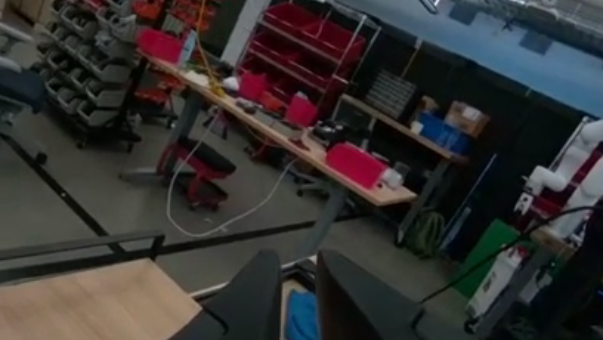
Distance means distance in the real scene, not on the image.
Question: How far is the point at (383, 117) away from the point at (451, 148)?
Answer: About 0.70 m.

Question: Could you estimate how far the point at (557, 0) is from the camera?
Answer: About 3.88 m.

Question: How far apart, point to point, are the point at (416, 327) and the point at (451, 195)?
Answer: About 4.70 m.

Question: How far does the camera sit from the point at (383, 117)?
Answer: About 4.74 m.

Question: distance from the point at (557, 0) to the point at (445, 150)?
Answer: About 1.41 m.

Question: From where this photo was taken, how far away is the point at (416, 327)?
Answer: About 0.07 m.

